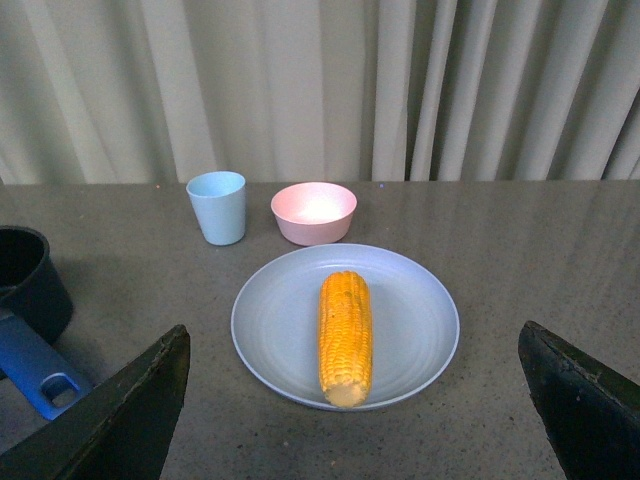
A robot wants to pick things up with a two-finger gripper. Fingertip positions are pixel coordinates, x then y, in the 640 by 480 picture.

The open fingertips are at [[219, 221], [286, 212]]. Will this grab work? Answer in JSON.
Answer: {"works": false, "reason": "slips"}

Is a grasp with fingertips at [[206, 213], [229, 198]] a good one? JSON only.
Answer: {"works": false, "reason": "finger_hits_object"}

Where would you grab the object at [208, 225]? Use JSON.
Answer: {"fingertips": [[187, 219], [256, 207]]}

